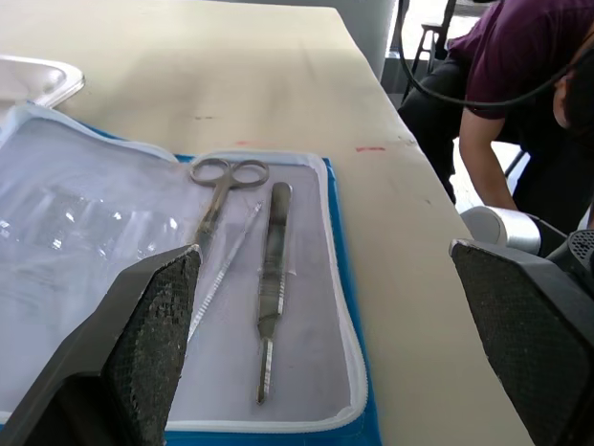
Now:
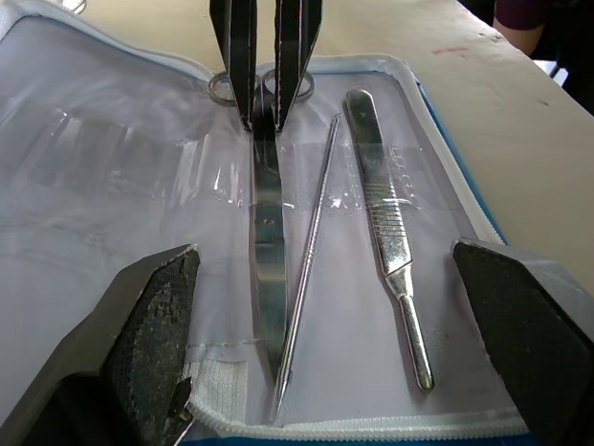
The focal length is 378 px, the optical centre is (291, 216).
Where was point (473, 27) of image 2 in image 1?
[396, 130]
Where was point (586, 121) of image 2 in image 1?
[456, 218]
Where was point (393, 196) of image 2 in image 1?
[282, 266]
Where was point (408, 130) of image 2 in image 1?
[311, 217]
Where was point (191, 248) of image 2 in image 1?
on the gripper
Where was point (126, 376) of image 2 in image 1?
on the gripper
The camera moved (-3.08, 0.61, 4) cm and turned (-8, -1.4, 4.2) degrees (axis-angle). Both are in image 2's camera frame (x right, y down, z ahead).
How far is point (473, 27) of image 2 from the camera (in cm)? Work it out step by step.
In image 1: (396, 130)
Lens distortion: small
Corrected for the turn = (396, 130) rotated by (8, 1.4, -4.2) degrees = (402, 63)
Shift in x = 402 - 473 = -71 px
Pixels from centre = 402 - 291 = 111 px
Depth = (focal length · move right - pixels from centre · move ahead) / shift = (378 · (-3.08) - 111 · 4) / (-71) = (-1164.24 - 444) / (-71) = -1608.24 / (-71) = 22.7 cm
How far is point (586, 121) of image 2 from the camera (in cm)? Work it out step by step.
In image 1: (456, 218)
Lens distortion: too large to triangulate
Depth ≈ 15.0 cm
